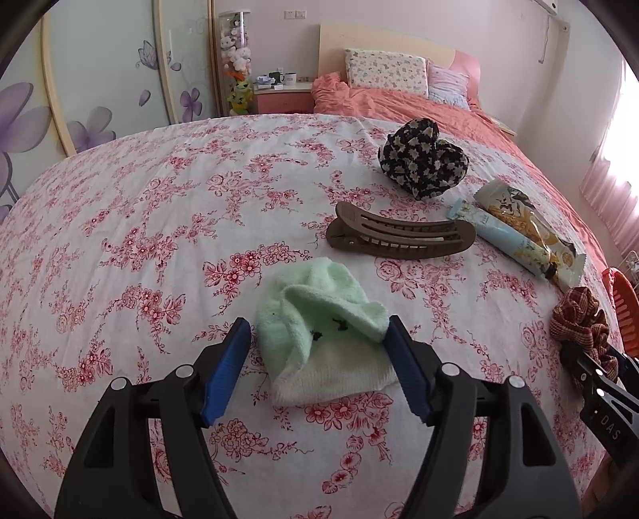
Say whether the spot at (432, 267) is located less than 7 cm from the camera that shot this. no
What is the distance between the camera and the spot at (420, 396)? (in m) 0.067 m.
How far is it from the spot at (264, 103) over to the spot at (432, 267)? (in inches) About 74.1 in apart.
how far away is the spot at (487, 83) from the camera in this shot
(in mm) The camera is 1547 mm from the spot at (487, 83).
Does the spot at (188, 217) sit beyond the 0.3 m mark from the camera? no
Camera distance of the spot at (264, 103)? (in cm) Its depth is about 154.3 cm.
